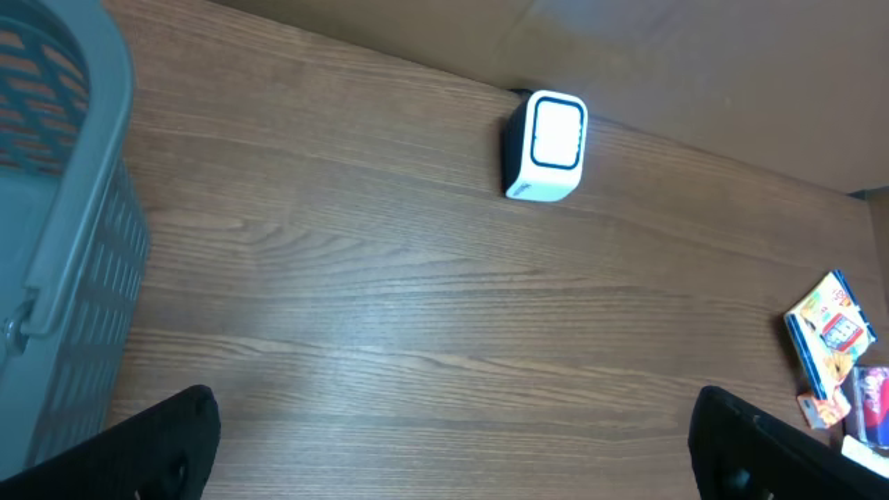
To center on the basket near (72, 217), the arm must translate left.
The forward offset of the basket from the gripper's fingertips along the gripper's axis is 11.0 cm.
